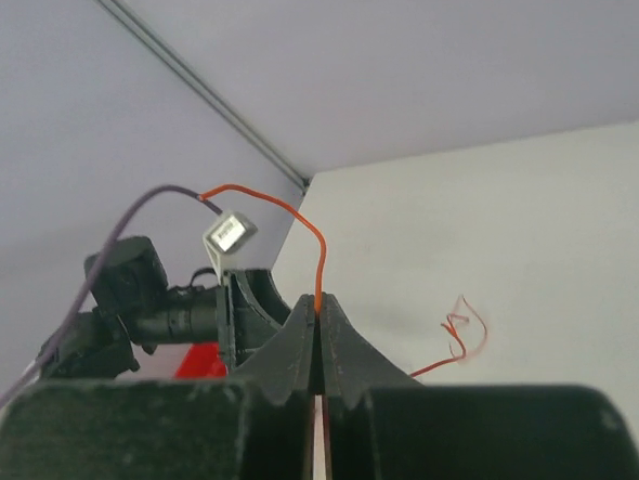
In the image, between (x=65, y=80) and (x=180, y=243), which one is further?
(x=180, y=243)

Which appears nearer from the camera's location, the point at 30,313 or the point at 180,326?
the point at 180,326

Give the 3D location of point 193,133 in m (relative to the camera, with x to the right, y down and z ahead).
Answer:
(-0.284, -0.238, 0.957)

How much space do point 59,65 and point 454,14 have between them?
0.680 meters

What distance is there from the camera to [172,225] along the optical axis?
0.922m

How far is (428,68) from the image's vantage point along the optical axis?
2.317ft

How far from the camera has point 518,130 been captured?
75.0cm

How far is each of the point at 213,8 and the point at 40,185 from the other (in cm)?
44.0

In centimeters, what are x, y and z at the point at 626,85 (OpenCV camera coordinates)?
(43.9, -22.1, 60.2)

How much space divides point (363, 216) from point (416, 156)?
17.2cm

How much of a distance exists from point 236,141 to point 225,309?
705mm

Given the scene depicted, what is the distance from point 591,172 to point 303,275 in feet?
1.872

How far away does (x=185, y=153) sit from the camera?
3.098ft

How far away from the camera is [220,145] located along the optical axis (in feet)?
3.297

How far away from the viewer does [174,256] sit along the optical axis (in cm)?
92.6

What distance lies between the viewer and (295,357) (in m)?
0.089

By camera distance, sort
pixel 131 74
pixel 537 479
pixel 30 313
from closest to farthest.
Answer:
pixel 537 479 < pixel 30 313 < pixel 131 74

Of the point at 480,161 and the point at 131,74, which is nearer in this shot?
the point at 480,161

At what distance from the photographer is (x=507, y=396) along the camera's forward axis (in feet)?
0.107

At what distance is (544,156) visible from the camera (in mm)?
712

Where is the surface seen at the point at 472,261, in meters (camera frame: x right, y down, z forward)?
(0.252, 0.036, 0.690)

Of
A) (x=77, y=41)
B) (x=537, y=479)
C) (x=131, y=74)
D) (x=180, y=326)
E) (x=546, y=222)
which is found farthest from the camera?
(x=131, y=74)

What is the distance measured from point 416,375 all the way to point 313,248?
0.409 metres
